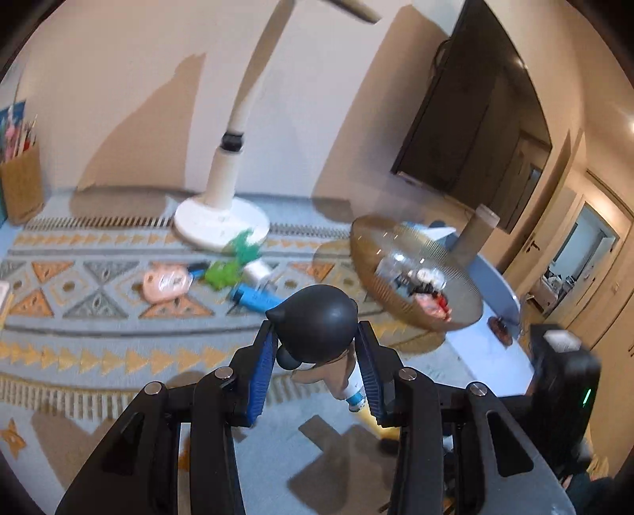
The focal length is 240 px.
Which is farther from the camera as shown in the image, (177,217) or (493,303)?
(493,303)

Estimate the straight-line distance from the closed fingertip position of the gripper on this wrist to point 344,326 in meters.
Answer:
0.031

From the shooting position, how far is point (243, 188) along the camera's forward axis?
1.478 feet

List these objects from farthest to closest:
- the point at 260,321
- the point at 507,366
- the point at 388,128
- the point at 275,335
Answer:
1. the point at 388,128
2. the point at 507,366
3. the point at 260,321
4. the point at 275,335

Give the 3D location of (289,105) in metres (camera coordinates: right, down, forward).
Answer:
(-0.045, -0.286, 0.368)

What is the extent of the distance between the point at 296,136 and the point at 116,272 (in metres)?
0.380

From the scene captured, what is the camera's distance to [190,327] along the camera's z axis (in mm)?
220

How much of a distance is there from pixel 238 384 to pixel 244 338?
0.175 metres

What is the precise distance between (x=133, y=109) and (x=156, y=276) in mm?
297

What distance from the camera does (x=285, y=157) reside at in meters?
0.439

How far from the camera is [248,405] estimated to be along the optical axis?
2.53 inches

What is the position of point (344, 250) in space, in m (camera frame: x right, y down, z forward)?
(0.056, -0.025, 0.454)

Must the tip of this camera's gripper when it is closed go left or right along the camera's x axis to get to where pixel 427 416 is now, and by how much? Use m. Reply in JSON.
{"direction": "right", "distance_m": 0.033}

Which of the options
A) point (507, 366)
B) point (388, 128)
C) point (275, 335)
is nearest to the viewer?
point (275, 335)

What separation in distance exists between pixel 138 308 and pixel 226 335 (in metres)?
0.103

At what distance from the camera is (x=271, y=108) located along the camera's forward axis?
1.184ft

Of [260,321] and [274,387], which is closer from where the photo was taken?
[274,387]

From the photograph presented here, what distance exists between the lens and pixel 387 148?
19.91 inches

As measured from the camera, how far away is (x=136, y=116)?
265mm

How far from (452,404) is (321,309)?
2.58 inches

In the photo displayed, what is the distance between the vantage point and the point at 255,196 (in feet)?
1.535

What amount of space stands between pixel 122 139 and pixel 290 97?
308mm

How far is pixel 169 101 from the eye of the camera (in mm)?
278

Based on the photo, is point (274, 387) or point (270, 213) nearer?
point (274, 387)

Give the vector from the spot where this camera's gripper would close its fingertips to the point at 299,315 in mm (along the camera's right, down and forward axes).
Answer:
(-6, -13, -28)

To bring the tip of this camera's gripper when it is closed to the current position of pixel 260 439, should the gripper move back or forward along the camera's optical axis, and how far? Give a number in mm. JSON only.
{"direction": "forward", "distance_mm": 31}

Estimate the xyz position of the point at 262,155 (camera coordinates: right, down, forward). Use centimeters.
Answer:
(-9.6, -20.6, 41.8)
